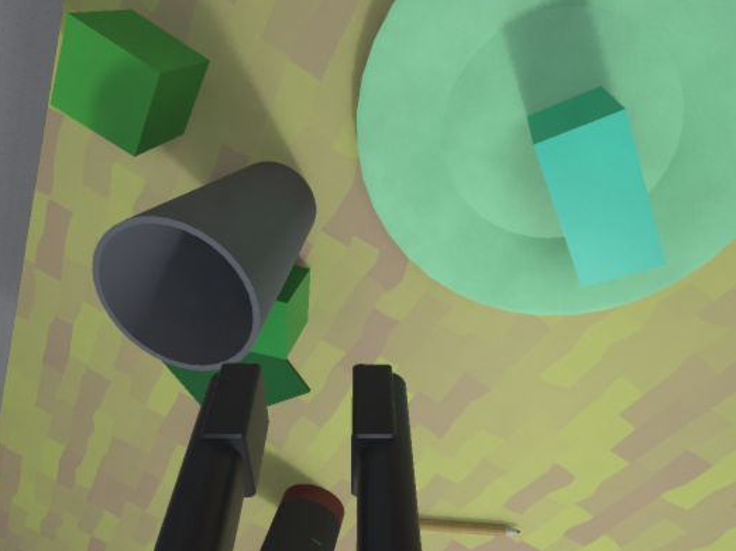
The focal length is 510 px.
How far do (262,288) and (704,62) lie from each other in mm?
216

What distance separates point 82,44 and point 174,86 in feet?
0.14

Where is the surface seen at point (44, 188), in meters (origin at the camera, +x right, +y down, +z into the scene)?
(-0.217, -0.059, 0.343)

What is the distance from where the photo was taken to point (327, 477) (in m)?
0.43

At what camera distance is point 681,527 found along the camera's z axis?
1.202 feet

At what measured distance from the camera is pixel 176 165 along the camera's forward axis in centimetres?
31.3

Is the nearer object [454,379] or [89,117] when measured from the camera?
[89,117]

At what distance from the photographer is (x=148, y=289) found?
0.809 feet

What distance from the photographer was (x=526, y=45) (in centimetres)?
23.6

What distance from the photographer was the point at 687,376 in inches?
12.02

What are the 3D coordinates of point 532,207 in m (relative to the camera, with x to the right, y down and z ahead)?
(0.089, -0.036, 0.272)

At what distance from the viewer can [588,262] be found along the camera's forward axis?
0.728ft

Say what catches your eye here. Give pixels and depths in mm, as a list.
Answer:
- cup [192,279]: 270 mm
- block [597,186]: 206 mm
- pen [467,527]: 408 mm
- plate [553,42]: 233 mm

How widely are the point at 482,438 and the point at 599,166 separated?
23.2cm

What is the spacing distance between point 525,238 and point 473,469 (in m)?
0.20

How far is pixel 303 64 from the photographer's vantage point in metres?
0.27
